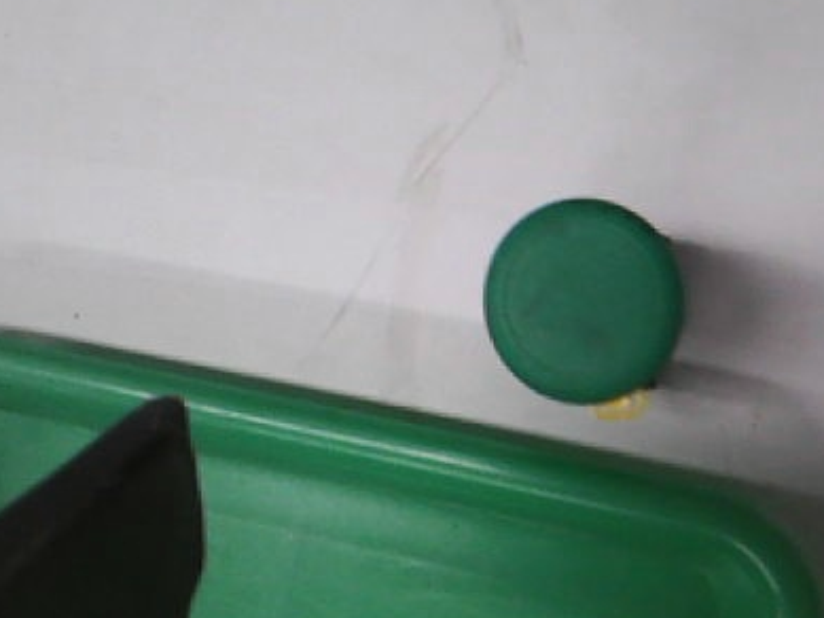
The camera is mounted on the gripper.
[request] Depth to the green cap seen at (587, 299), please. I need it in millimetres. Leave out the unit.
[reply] 198
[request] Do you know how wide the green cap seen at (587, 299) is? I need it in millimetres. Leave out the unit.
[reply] 38
